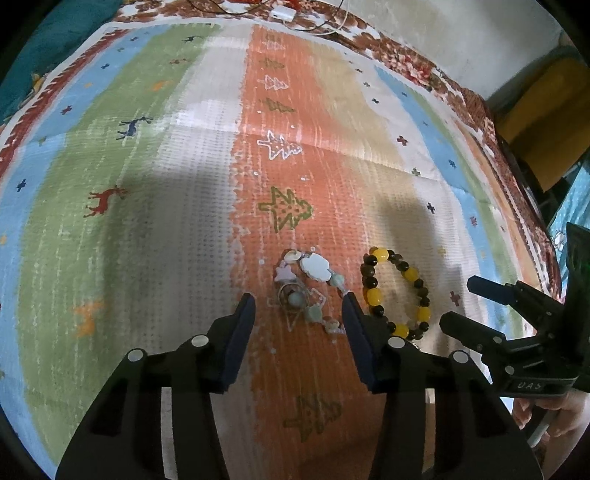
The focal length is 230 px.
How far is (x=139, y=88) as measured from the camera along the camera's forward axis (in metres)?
0.162

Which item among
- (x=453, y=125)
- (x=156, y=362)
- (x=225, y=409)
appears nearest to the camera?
(x=156, y=362)

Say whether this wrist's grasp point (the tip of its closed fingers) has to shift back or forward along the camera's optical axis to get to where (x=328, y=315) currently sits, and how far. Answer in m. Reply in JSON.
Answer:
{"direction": "forward", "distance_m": 0.019}

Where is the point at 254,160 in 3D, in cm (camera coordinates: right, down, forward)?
(-3.7, -7.0, 17.8)

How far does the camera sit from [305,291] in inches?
5.92

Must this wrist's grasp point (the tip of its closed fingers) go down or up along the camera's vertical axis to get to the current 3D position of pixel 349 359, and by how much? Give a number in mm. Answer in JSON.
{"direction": "down", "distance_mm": 46}

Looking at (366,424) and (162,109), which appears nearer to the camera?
(366,424)

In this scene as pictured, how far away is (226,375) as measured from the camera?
64 millimetres

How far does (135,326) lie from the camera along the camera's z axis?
0.326 feet

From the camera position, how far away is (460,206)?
0.289m

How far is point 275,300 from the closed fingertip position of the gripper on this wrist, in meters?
0.018

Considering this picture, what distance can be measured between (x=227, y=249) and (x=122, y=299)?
0.077 meters

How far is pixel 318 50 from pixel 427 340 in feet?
1.757

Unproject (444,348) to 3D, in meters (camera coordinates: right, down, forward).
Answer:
(0.145, 0.104, 0.175)

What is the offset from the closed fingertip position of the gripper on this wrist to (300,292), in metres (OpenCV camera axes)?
(0.001, -0.003, 0.018)

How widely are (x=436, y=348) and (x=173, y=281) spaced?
22.8cm

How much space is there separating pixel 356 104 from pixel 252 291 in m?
0.310

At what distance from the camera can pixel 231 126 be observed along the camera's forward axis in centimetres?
18.3

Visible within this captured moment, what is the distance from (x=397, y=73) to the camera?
0.500m

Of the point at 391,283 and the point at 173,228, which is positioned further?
the point at 391,283

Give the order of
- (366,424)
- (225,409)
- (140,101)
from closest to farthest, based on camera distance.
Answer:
(225,409)
(366,424)
(140,101)

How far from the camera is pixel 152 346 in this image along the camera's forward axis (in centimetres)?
10.0

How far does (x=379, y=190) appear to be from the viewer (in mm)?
222

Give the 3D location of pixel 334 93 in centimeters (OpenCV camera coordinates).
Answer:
(5.3, -22.5, 28.2)

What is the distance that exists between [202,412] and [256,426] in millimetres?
88

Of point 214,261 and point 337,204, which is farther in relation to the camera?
point 337,204

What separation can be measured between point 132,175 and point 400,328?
24.3 cm
